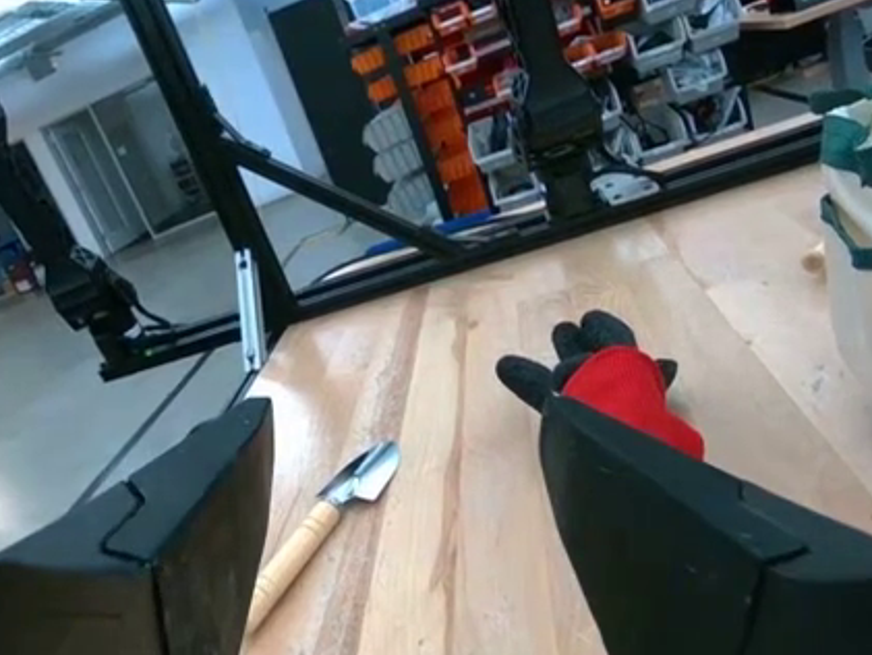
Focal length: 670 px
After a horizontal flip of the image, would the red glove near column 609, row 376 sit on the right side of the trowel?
no
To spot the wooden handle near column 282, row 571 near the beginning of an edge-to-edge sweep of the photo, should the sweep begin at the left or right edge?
left
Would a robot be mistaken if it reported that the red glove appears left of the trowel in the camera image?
yes
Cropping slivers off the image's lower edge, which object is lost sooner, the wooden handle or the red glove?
the wooden handle
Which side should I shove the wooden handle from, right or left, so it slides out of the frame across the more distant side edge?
left
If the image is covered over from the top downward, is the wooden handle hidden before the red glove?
no
